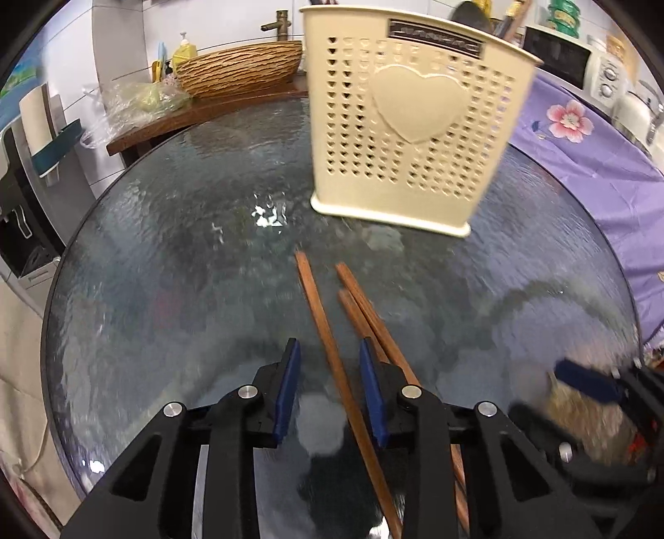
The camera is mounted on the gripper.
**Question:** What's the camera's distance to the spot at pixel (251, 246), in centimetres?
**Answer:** Looking through the camera, the spot at pixel (251, 246) is about 17.9 centimetres away.

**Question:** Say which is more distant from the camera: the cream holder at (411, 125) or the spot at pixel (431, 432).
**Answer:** Comparing how far the cream holder at (411, 125) and the spot at pixel (431, 432) are from the camera, the farther is the cream holder at (411, 125).

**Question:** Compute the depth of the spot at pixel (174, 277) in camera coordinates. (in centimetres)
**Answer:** The spot at pixel (174, 277) lies at roughly 16.0 centimetres from the camera.

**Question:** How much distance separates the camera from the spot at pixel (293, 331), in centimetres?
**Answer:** Measured from the camera, the spot at pixel (293, 331) is 14.0 centimetres away.

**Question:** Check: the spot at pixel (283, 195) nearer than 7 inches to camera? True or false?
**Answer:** false

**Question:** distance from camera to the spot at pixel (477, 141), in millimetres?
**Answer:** The distance between the lens and the spot at pixel (477, 141) is 126 millimetres.

